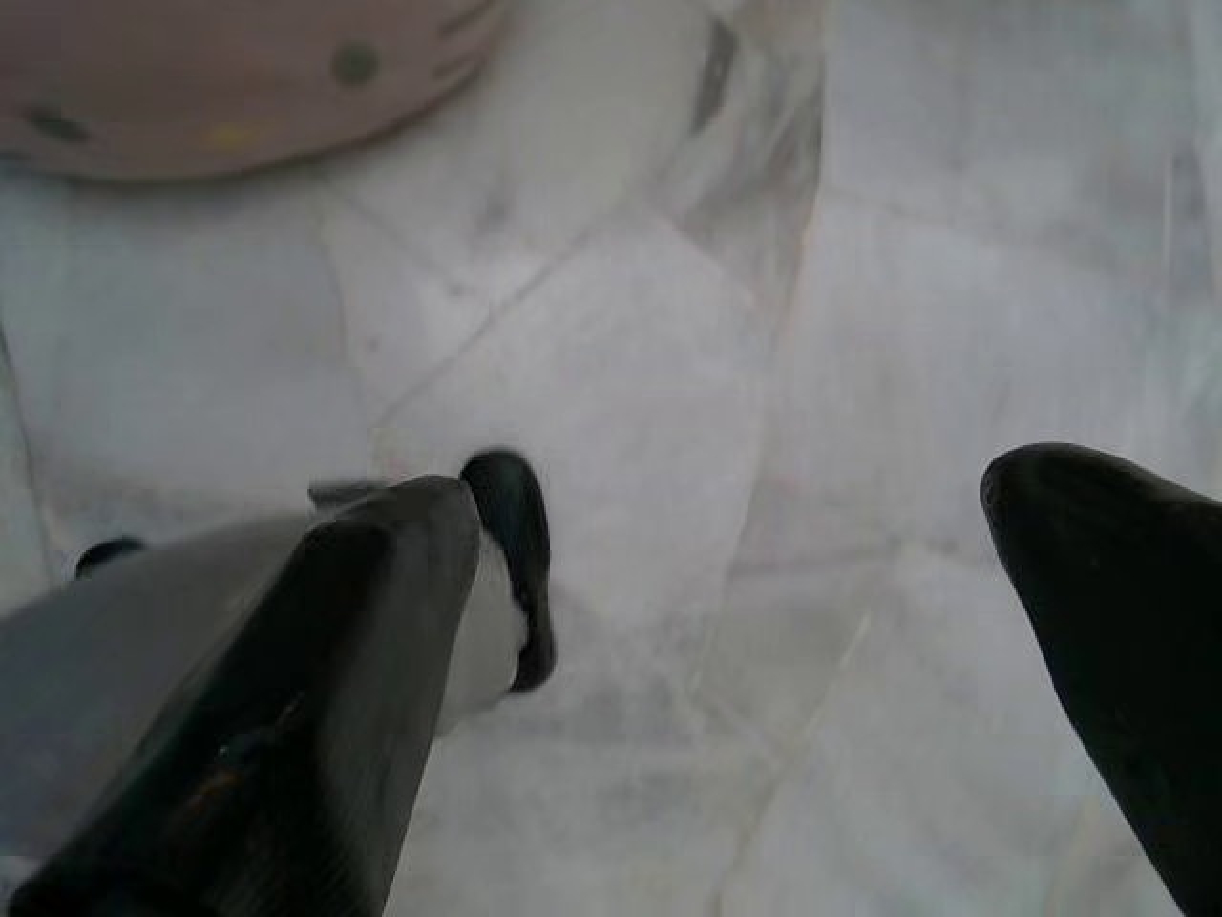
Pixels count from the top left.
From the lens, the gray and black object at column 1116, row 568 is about 7.5 cm away.
